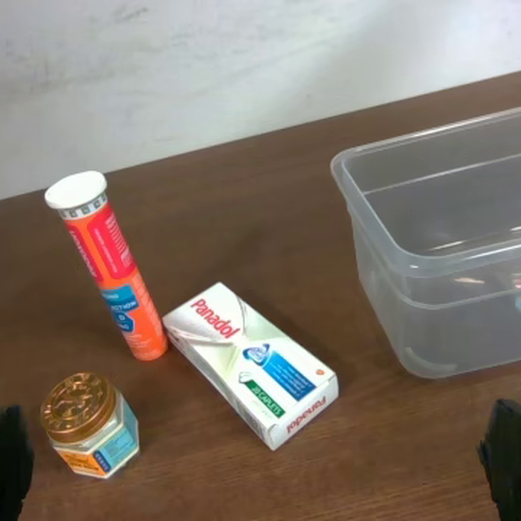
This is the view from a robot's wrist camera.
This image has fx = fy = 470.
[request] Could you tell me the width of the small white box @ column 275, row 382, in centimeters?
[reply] 5.1
